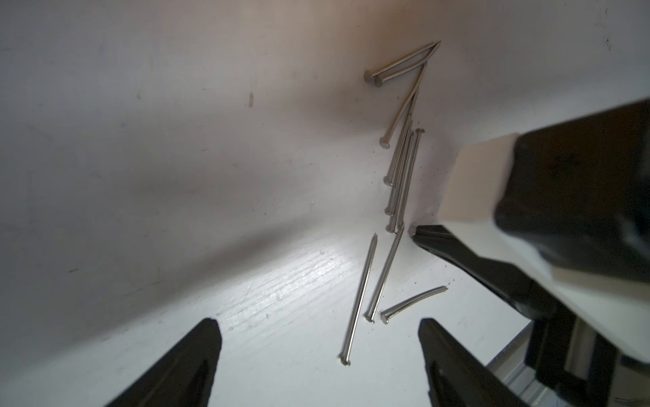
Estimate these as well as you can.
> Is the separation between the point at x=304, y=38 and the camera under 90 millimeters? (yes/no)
No
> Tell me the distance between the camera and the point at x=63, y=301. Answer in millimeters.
Roughly 102 millimeters
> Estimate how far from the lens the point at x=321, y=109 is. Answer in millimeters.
Roughly 144 millimeters
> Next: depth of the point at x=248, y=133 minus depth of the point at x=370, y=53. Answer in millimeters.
Roughly -28 millimeters
